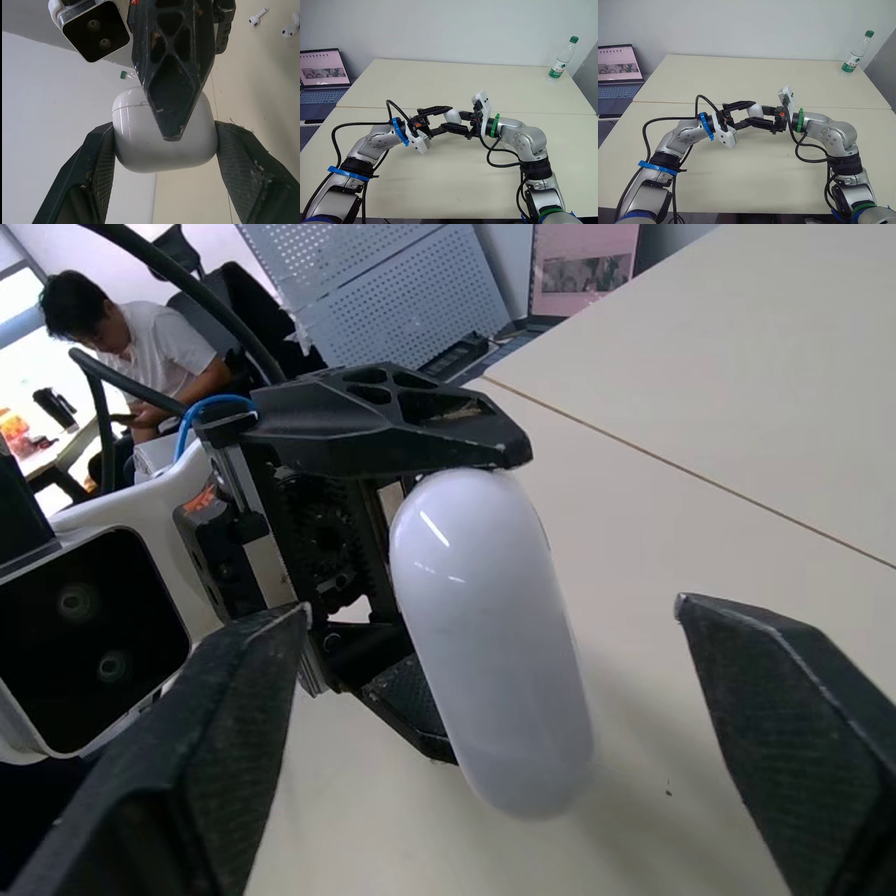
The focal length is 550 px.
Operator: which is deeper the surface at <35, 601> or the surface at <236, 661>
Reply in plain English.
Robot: Probably the surface at <35, 601>.
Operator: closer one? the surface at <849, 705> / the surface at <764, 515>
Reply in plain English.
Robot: The surface at <849, 705> is the nearer one.
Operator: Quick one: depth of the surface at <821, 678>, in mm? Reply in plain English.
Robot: It's about 65 mm away.
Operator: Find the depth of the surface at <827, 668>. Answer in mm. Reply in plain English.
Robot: It's roughly 66 mm from the lens.
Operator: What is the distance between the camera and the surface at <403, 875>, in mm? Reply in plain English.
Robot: About 231 mm from the camera.
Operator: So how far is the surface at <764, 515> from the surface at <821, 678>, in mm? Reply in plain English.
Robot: Somewhere around 260 mm.
